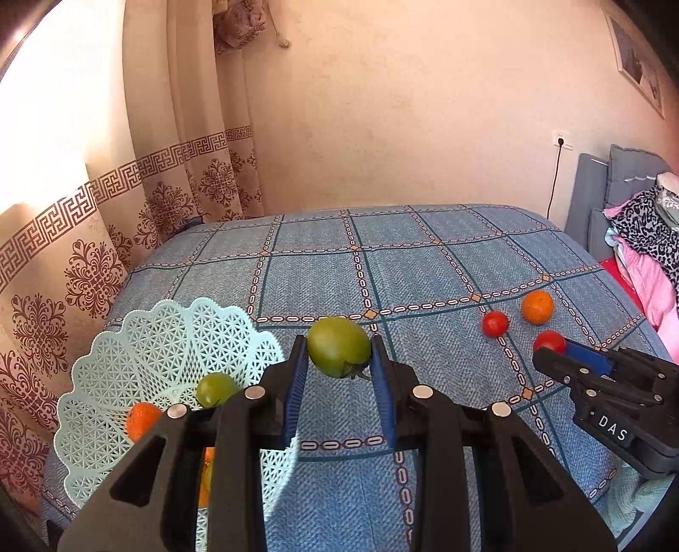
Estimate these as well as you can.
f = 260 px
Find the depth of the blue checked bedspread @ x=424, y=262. 33 cm.
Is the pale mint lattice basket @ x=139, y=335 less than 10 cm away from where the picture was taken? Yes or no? No.
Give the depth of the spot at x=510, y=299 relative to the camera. 26 cm.
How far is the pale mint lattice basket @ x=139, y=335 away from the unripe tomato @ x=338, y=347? 20 cm.
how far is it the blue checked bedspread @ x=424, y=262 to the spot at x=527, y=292 14 cm.
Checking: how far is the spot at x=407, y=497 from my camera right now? 12 cm.
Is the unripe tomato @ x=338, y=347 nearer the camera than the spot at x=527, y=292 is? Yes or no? Yes.
